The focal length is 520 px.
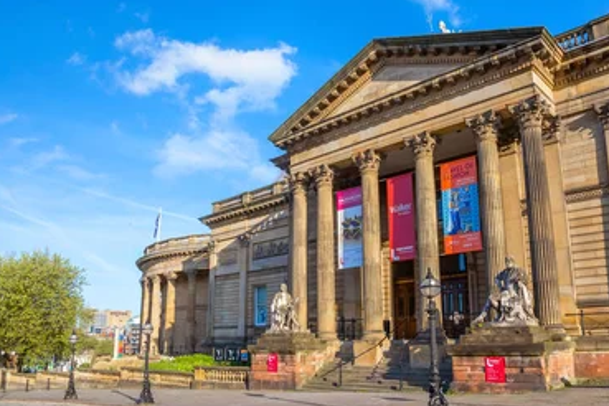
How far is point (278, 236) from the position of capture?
37.5m

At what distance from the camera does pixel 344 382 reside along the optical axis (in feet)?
64.6

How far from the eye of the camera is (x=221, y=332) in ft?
133

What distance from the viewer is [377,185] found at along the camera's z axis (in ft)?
77.3

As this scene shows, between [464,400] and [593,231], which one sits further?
[593,231]

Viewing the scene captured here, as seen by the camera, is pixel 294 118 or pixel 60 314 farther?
pixel 60 314

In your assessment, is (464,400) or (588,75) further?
(588,75)

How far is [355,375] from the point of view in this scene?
65.3ft

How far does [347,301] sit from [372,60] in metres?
12.1

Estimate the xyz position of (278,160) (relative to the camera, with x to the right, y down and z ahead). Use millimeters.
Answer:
(-1502, -2444, 30910)

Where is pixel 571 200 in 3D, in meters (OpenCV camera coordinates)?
(10.46, -0.09, 19.55)

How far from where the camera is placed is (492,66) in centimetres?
2020

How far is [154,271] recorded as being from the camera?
51192mm

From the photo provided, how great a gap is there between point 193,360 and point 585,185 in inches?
985

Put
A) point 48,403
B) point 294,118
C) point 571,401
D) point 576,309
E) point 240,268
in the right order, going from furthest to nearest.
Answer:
point 240,268, point 294,118, point 48,403, point 576,309, point 571,401

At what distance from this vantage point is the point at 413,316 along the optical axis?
85.2 feet

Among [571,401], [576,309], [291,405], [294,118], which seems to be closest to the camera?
[571,401]

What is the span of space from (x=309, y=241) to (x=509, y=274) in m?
14.9

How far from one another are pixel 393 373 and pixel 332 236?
26.6ft

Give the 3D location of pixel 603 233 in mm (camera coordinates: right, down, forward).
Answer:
(11155, 1140, 18527)

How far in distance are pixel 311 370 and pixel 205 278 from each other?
28.3 m

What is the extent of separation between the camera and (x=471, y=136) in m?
22.7

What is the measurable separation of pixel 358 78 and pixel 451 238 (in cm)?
955
